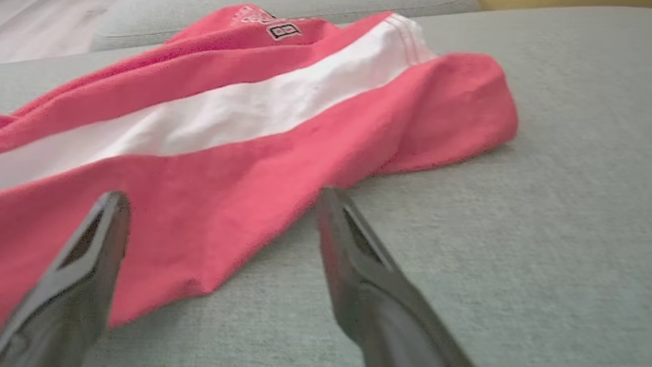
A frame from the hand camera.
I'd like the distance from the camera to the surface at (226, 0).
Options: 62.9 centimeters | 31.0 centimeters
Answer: 62.9 centimeters
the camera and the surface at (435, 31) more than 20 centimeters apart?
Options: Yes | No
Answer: Yes
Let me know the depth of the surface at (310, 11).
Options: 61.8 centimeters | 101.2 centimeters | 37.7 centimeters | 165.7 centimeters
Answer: 61.8 centimeters
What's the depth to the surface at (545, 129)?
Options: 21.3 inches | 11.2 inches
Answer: 11.2 inches
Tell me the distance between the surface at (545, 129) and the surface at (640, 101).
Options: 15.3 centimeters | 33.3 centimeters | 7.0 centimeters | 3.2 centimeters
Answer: 7.0 centimeters
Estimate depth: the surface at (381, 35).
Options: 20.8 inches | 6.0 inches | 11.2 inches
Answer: 11.2 inches
